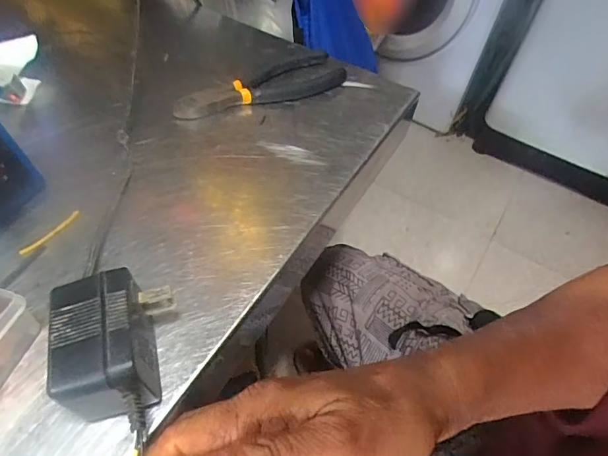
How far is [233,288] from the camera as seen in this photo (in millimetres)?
265

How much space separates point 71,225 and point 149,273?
66 mm

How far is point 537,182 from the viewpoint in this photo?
1.373 metres

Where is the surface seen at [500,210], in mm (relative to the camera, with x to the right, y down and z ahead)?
(575, -51, 1287)

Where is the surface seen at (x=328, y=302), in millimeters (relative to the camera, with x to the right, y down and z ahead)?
(31, 95, 562)

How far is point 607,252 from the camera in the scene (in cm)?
123.2

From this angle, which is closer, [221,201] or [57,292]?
[57,292]

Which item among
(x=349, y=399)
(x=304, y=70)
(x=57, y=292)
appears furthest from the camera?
(x=304, y=70)

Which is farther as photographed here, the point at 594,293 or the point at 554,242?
the point at 554,242

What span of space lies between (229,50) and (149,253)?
9.35 inches

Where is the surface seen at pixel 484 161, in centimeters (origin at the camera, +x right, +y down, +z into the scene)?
(61.0, -22.6, 148.9)

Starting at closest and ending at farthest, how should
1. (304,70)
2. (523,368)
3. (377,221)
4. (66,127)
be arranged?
(523,368) < (66,127) < (304,70) < (377,221)

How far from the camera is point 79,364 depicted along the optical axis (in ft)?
0.618

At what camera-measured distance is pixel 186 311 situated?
0.836 feet

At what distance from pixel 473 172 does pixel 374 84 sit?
1148mm

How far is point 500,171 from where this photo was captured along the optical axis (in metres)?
1.441

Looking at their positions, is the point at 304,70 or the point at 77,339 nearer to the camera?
the point at 77,339

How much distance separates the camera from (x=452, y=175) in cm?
143.8

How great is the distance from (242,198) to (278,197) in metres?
0.026

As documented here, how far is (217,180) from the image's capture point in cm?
31.8

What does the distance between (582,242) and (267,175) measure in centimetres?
122.2

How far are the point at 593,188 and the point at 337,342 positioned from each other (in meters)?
1.240

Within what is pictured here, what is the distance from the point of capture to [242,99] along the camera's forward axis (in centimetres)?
37.1
